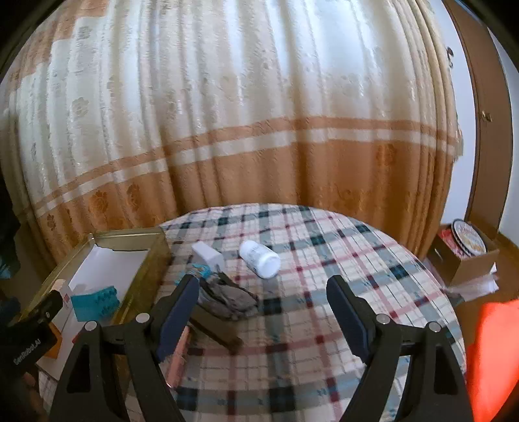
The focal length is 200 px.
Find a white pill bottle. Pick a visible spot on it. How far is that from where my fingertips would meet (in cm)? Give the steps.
Where the fingertips would meet: at (263, 278), depth ≈ 12.9 cm
White pill bottle: at (263, 261), depth ≈ 23.3 cm
Forward = object depth - fingertip depth = 23.3 - 12.9 = 10.4 cm
Right of the fingertips ≈ 0.1 cm
Down from the fingertips ≈ 0.8 cm
Total distance = sqrt(forward^2 + right^2 + down^2) = sqrt(10.4^2 + 0.1^2 + 0.8^2) = 10.4 cm
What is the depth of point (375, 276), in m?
0.210
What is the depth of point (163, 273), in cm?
27.2
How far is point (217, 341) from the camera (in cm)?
16.8
